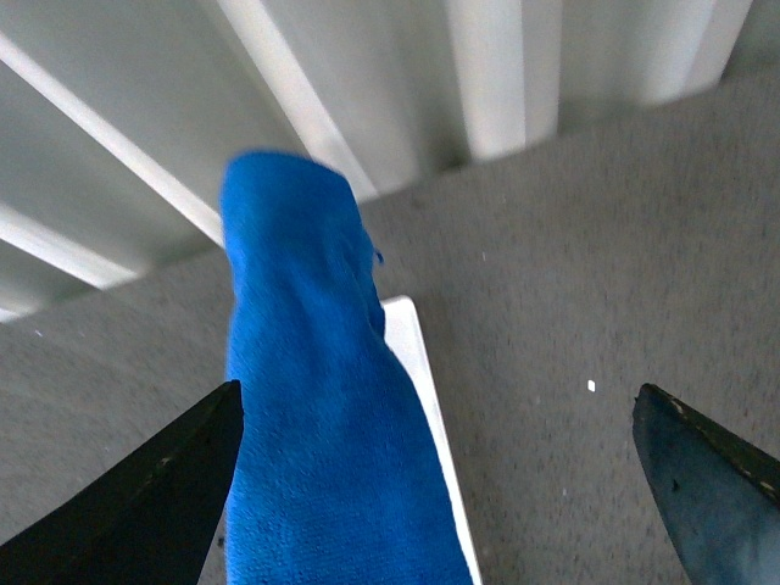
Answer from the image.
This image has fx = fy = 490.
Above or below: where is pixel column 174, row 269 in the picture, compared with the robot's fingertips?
Above

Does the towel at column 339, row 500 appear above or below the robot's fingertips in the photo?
Below

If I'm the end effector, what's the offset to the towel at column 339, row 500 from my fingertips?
Left by 1.2 inches, down by 4.7 inches, forward by 2.7 inches

